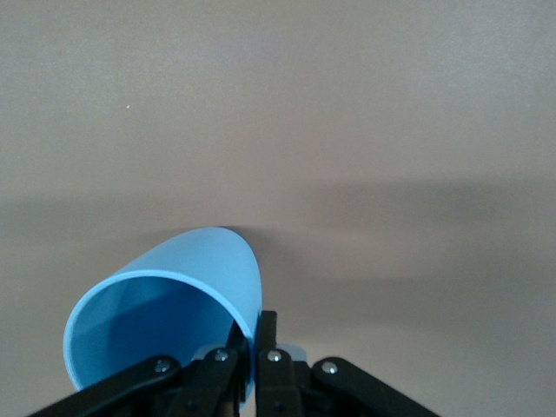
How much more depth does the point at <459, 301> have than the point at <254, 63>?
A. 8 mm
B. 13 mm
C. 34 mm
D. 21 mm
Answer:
C.
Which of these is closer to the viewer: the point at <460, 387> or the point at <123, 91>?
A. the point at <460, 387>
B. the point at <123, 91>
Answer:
B.
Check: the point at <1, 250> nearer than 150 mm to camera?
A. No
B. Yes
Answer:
A.
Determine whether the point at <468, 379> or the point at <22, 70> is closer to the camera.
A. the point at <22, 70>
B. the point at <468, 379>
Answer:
A.
